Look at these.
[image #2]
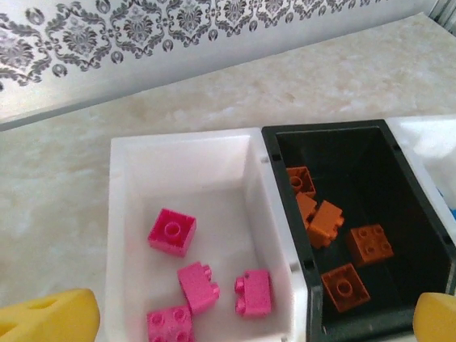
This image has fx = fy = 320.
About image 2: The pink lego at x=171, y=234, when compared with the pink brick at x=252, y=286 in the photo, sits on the left.
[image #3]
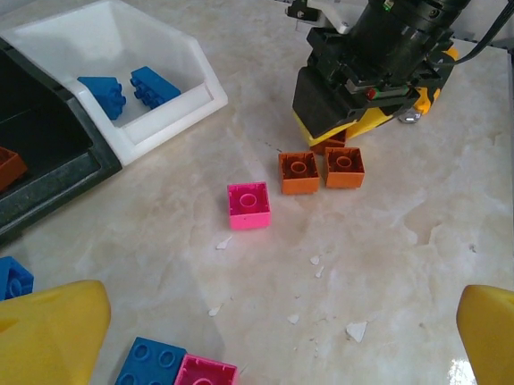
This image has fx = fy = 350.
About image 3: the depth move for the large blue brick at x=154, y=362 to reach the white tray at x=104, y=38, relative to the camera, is farther
